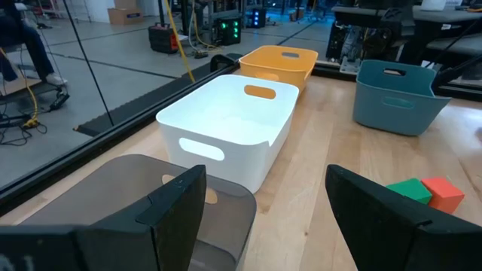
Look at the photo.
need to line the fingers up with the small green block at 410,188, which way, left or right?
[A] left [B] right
B
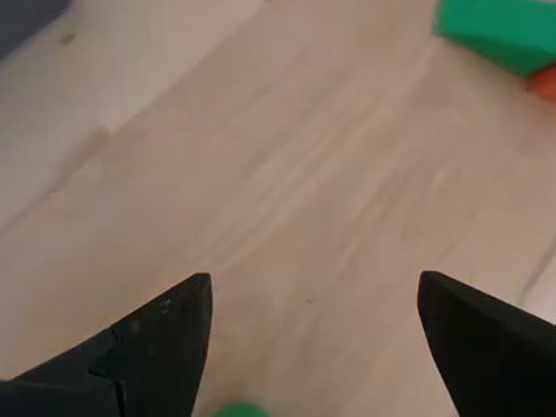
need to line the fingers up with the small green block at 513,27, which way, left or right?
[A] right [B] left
A
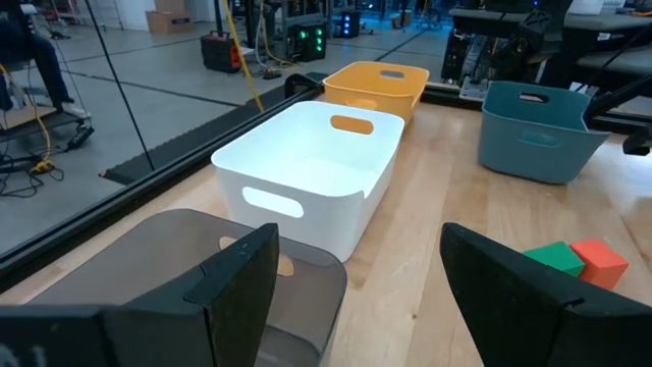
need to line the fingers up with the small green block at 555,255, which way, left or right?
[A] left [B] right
B
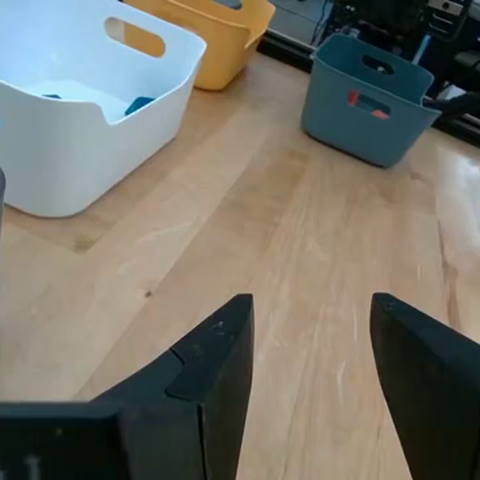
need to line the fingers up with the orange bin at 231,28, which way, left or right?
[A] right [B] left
B
